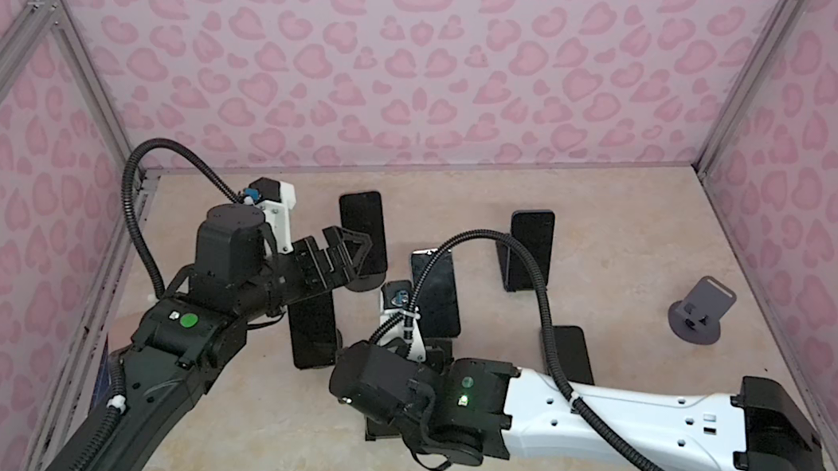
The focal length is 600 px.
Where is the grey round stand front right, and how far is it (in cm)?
(696, 319), 95.7 cm
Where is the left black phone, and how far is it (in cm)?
(312, 325), 90.9 cm
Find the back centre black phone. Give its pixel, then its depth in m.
(362, 210), 0.972 m
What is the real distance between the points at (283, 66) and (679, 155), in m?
0.83
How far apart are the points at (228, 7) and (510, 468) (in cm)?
84.4
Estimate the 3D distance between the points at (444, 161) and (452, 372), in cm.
75.7
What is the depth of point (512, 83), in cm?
111.1
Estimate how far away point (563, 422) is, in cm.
48.3
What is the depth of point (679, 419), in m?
0.46
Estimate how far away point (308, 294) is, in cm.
67.1
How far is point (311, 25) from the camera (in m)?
1.02
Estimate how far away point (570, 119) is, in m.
1.18
